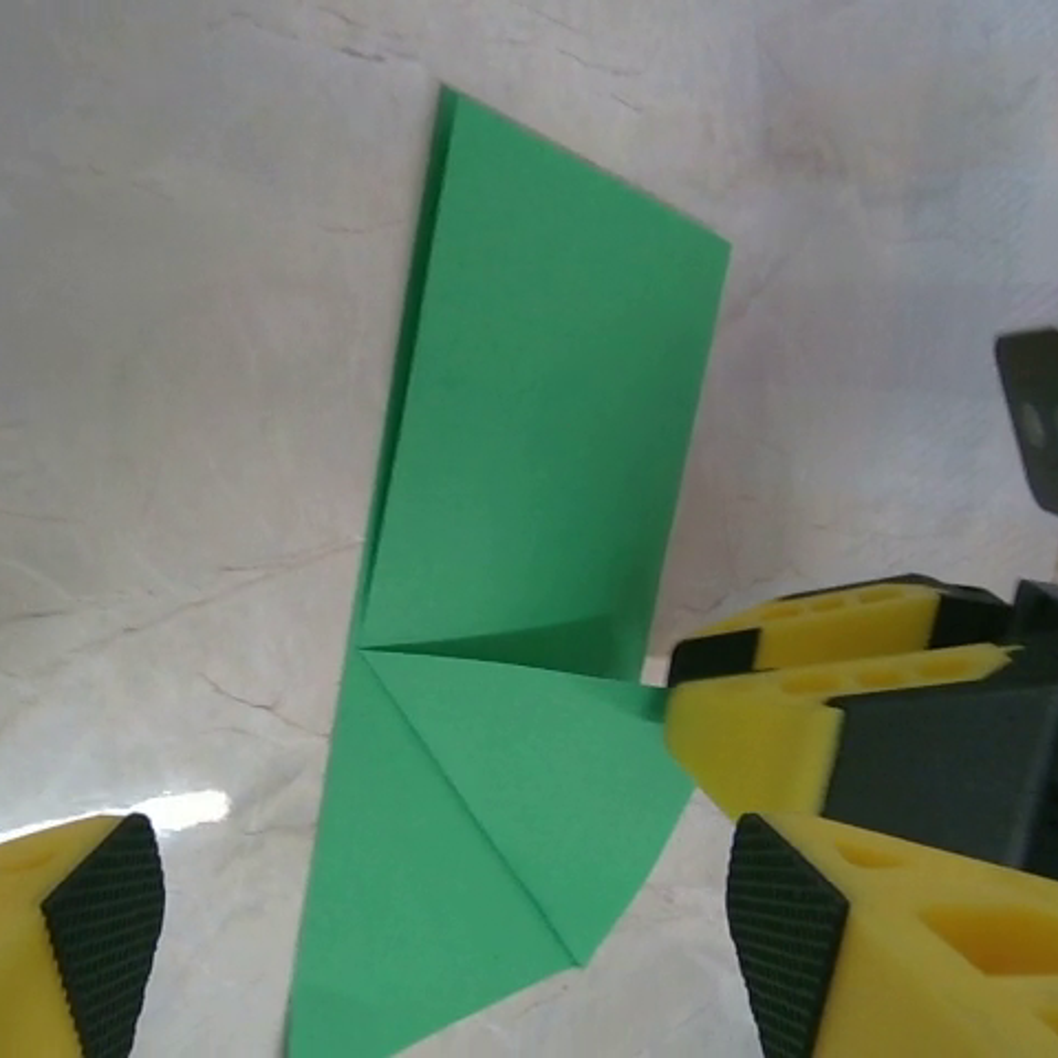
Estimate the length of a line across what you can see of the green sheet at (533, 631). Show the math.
Actual span ≈ 19.2 cm
Edges: (470, 1011), (610, 177)
Span in the image = √((610 - 470)² + (1011 - 177)²) = 846 px
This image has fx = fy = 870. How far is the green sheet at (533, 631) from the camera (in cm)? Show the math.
Distance = focal length × actual span / span in the image = 870 × 19.2 / 846 = 19.7 cm
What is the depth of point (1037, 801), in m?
0.15
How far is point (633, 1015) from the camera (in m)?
0.26
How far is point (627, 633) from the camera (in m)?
0.22
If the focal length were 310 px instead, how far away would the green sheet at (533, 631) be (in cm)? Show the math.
Distance = focal length × actual span / span in the image = 310 × 19.2 / 846 = 7.0 cm
